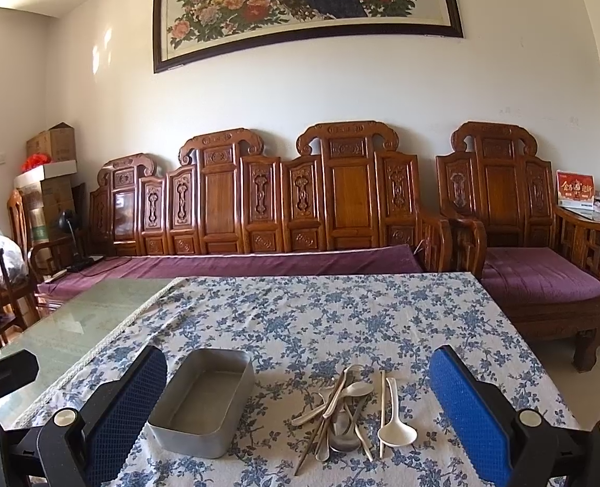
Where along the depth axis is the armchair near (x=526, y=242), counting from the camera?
139.4 centimeters.
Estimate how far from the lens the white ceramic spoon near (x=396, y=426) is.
40.0 centimeters.
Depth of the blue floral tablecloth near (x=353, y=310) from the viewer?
76.8 centimeters.
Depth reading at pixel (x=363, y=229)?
158.7 centimeters.
